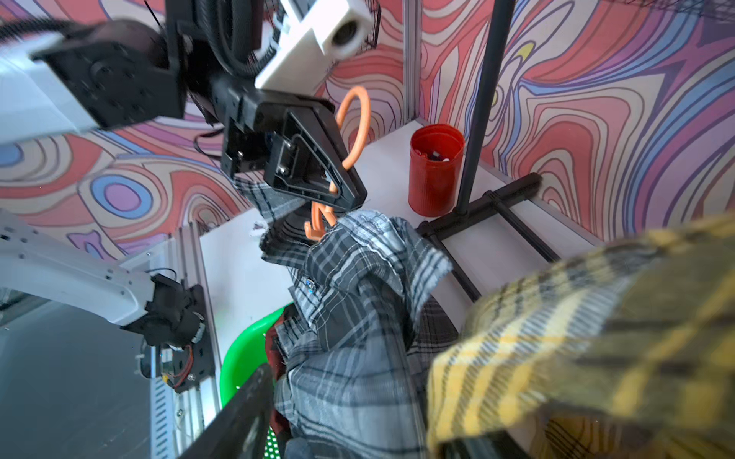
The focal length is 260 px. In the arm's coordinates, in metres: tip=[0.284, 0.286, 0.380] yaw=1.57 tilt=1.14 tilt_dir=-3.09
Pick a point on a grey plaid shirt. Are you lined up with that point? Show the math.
Grey plaid shirt: at (353, 402)
Going straight down, the gripper lands at: (367, 397)
Error right in the picture ≈ -0.008 m
Error up in the picture ≈ -0.001 m
Picture right, in the arm's axes = (cos(yaw), sin(yaw)) = (cos(1.57), sin(1.57)) = (0.001, 1.000)
Picture up, in the arm's axes = (-sin(yaw), cos(yaw)) = (-1.000, 0.001)
Move = error right × picture right + error up × picture up = -0.008 × (0.001, 1.000) + (-0.001) × (-1.000, 0.001) = (0.001, -0.008) m
Goal = tip + move = (0.284, 0.286) + (0.001, -0.008) = (0.285, 0.278) m
Distance to move = √(0.001² + (-0.008)²) = 0.008 m
Lined up (within 0.02 m)? 0.008 < 0.02, so yes
